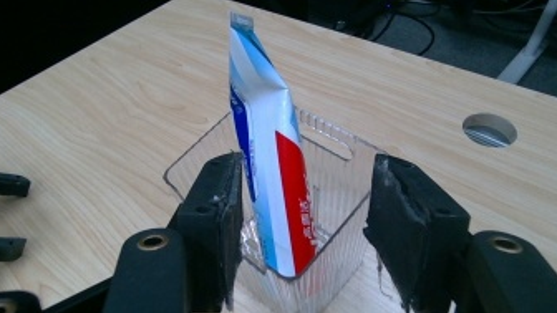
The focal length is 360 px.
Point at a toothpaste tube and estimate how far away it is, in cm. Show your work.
Position in the image: (259, 95)
Endpoints: (243, 149), (298, 137)
Size in the image = √((298 - 243)² + (149 - 137)²) = 56 px
Actual size ≈ 3.6 cm
Depth = focal length × actual size / size in the image = 360 × 3.6 / 56 = 23.1 cm
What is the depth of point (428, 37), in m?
1.599
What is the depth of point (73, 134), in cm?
42.0
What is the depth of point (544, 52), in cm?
145.8
